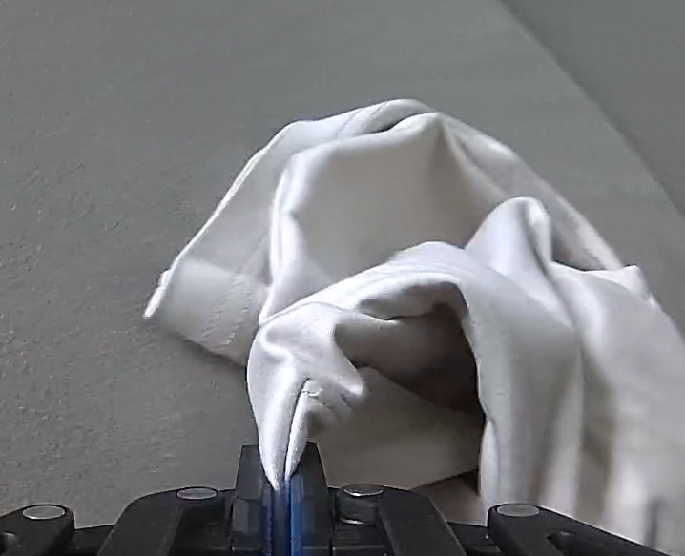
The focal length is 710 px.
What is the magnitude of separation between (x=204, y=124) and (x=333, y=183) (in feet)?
0.192

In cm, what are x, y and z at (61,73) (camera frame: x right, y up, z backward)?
(-9.0, 6.7, -21.1)

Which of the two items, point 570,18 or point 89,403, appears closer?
point 89,403

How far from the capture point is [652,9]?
0.540m

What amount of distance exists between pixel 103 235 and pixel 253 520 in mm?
116

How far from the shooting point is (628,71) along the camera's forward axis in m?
0.568

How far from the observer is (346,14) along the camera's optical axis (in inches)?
13.52

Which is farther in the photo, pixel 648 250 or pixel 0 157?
pixel 648 250

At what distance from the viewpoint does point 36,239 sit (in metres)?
0.181

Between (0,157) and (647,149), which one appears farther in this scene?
(647,149)

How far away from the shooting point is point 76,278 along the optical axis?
18.5cm

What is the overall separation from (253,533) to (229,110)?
0.605ft

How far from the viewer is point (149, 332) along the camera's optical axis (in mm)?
193

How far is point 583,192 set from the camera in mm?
449

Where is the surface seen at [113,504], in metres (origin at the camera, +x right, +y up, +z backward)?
(-0.056, -0.057, -0.164)

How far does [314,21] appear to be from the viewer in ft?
1.058

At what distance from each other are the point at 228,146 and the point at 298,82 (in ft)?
0.201

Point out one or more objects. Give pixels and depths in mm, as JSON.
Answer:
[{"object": "white garment", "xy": [436, 288], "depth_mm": 171}]
